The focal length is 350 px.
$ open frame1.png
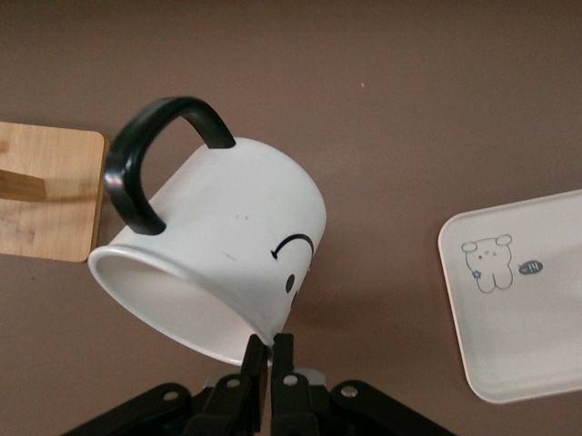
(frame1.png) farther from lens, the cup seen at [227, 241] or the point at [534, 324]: the point at [534, 324]
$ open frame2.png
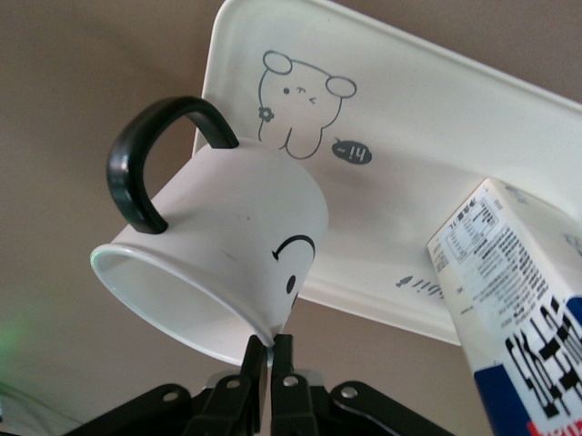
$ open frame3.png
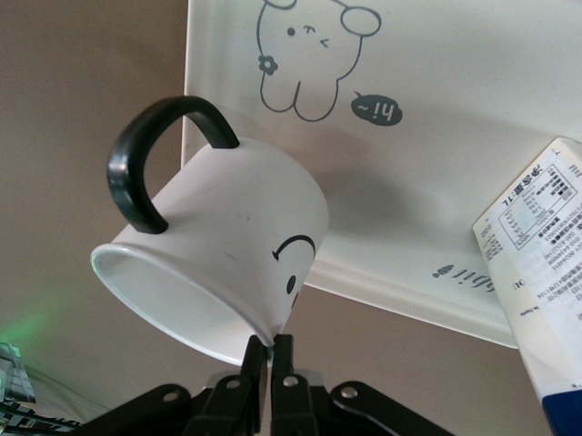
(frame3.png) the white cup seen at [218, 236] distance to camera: 14.2cm
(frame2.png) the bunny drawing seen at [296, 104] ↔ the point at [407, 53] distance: 7.2cm
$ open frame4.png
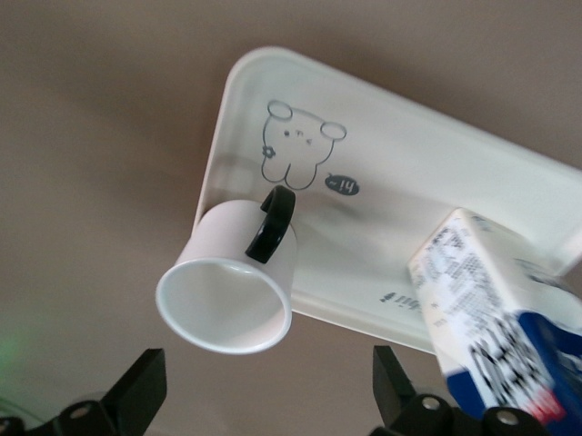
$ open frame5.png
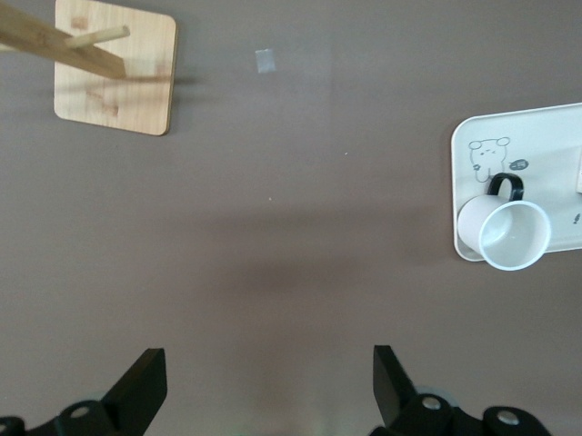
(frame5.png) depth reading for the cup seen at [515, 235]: 53.2cm
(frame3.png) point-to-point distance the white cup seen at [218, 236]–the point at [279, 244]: 3.0cm
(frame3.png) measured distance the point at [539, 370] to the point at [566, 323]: 2.3cm
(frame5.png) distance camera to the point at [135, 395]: 12.1cm
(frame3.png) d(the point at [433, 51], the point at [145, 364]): 45.5cm
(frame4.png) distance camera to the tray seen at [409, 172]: 26.7cm
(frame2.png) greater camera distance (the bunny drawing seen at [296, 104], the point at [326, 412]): the bunny drawing seen at [296, 104]
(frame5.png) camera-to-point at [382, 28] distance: 47.9cm
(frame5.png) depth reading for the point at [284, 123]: 50.8cm
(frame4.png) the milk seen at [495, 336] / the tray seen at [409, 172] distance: 12.6cm
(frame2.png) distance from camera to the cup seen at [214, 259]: 13.5cm
